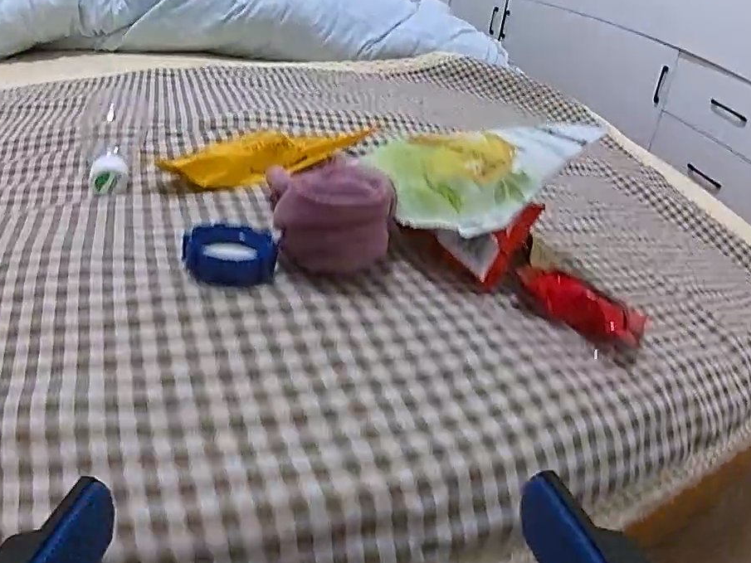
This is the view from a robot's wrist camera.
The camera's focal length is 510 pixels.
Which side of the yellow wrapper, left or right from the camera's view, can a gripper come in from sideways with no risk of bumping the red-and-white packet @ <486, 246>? left
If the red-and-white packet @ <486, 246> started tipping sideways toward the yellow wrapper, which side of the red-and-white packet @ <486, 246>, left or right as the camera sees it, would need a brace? left
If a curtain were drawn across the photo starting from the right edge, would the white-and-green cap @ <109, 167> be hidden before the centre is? no
